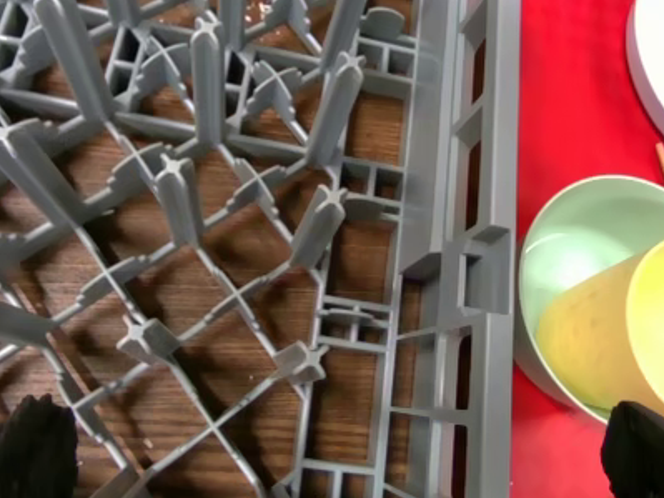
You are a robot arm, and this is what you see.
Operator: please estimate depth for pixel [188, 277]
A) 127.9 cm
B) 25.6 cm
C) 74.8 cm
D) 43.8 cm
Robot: B
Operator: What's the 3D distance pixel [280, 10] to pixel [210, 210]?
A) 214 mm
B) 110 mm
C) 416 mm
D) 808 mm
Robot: B
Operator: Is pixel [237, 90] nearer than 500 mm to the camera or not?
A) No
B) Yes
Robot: B
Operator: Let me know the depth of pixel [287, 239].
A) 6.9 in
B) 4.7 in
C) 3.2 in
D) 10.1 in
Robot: D
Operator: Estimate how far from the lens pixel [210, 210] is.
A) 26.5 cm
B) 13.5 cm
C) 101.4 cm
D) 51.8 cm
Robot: A
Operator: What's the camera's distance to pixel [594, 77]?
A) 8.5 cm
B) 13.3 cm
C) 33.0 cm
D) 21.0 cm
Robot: C
